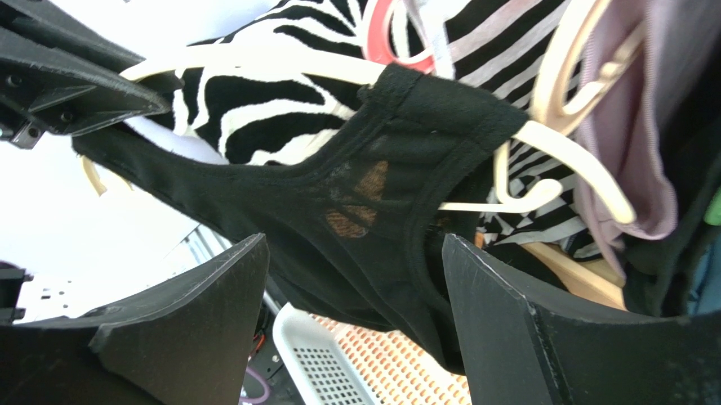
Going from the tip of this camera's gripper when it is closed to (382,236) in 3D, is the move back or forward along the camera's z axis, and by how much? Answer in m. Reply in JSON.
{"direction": "forward", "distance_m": 0.086}

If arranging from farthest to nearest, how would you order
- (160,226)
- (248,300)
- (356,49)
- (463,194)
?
1. (160,226)
2. (356,49)
3. (463,194)
4. (248,300)

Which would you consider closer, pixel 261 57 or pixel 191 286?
pixel 191 286

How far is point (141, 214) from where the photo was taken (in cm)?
74.1

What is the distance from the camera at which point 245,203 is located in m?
0.263

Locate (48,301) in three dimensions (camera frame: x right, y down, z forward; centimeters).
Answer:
(-35.2, 11.5, 41.1)

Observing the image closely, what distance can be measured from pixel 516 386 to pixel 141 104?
228mm

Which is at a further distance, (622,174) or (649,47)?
(622,174)

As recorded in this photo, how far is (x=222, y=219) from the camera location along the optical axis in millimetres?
296

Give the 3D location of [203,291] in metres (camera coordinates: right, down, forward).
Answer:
(-0.038, 0.022, 0.089)

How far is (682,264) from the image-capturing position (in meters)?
0.247

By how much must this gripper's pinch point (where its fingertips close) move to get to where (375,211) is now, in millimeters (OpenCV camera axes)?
(12, -11, 68)

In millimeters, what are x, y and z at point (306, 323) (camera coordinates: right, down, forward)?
(-70, 174, 517)

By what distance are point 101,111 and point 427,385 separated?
464mm

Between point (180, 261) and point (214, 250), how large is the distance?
107 mm

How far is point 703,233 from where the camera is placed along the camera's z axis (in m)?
0.208

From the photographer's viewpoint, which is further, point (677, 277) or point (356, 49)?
point (356, 49)

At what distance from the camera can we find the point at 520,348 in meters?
0.079

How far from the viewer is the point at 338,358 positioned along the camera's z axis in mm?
532

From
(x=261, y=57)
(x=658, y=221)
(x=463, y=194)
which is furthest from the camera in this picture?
(x=658, y=221)

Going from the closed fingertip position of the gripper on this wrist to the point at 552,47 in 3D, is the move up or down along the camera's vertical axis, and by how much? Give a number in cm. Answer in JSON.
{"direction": "up", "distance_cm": 7.5}

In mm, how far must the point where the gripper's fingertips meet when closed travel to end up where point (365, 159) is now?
55

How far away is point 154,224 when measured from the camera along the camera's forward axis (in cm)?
76.9

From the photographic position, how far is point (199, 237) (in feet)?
2.661

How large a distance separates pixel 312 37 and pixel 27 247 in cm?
63.7

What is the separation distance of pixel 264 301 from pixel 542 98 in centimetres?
59.0

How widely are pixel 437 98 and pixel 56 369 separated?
143mm
